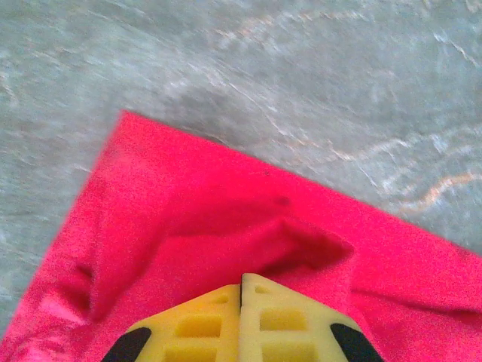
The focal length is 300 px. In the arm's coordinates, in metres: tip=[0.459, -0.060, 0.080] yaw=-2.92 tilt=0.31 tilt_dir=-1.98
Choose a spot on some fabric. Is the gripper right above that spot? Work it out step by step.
Fabric: at (176, 214)
Going straight down, the gripper lands at: (222, 234)
Offset right in the image ≈ -0.021 m
Offset up in the image ≈ 0.010 m
Image right, in the arm's axes = (cos(yaw), sin(yaw)) = (cos(-2.92), sin(-2.92)) = (-0.976, -0.220)
Image up, in the arm's axes = (-sin(yaw), cos(yaw)) = (0.220, -0.976)
Move = offset right * image right + offset up * image up = -0.021 * (-0.976, -0.220) + 0.010 * (0.220, -0.976) = (0.023, -0.005) m
Target = tip + move = (0.459, -0.060) + (0.023, -0.005) = (0.482, -0.065) m
Distance to move = sqrt(0.023^2 + (-0.005)^2) = 0.024 m
Lined up (within 0.02 m)? 0.024 >= 0.02, so no
